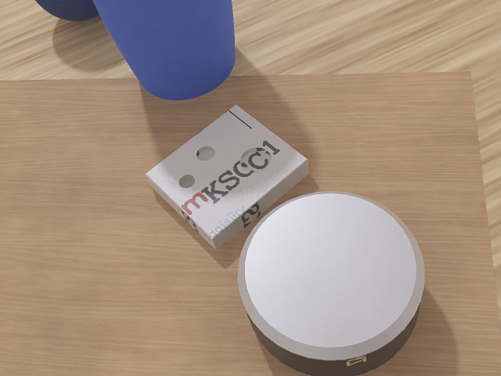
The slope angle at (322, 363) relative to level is 89 degrees.
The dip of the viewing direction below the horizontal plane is 55 degrees.
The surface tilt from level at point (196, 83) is 82 degrees.
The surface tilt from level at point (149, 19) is 87 degrees.
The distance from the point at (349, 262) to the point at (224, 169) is 3.9 inches.
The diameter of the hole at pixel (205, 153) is 0.4 inches.
